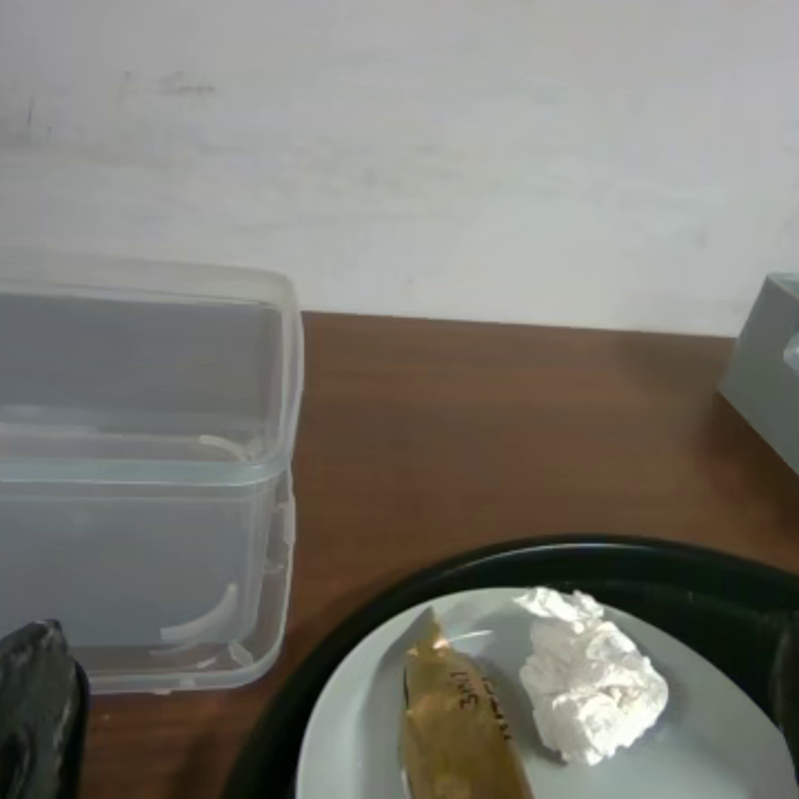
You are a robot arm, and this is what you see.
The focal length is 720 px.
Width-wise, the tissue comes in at 6.2cm.
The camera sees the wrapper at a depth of 25.5cm.
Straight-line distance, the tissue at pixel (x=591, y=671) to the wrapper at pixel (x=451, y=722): 5.6cm.
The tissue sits 26.9cm from the camera.
